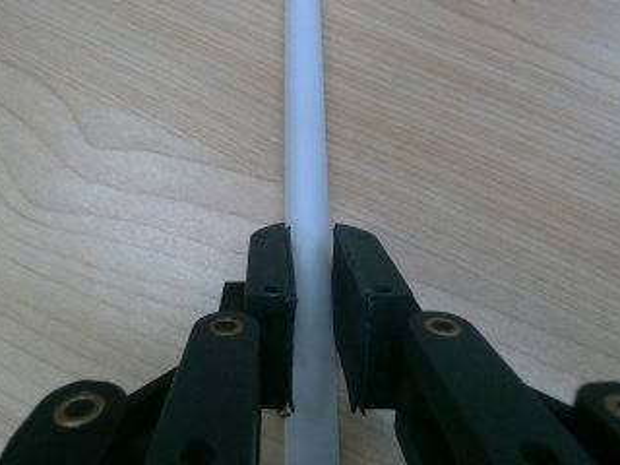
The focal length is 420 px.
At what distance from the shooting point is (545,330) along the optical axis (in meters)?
0.115

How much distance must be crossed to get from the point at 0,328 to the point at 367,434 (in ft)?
0.321

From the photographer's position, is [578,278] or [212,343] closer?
[212,343]

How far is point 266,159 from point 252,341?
2.93 inches

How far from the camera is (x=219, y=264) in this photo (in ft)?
0.380

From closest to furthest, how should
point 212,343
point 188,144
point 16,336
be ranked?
point 212,343
point 16,336
point 188,144

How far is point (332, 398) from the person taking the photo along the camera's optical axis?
0.085 meters

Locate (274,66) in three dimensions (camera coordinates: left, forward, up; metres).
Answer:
(0.012, 0.140, 0.055)

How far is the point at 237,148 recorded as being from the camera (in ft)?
0.422

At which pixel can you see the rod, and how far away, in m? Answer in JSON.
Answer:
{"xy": [305, 117], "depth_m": 0.113}

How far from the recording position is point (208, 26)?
144 millimetres

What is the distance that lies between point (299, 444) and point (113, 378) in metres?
0.053

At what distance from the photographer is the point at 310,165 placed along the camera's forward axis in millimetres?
106

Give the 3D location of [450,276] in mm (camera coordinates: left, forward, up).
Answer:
(-38, 119, -12)

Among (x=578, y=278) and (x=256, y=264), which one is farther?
(x=578, y=278)

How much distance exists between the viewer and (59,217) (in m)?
0.118

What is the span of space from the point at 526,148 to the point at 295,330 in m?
0.094

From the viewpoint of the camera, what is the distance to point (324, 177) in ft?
0.361
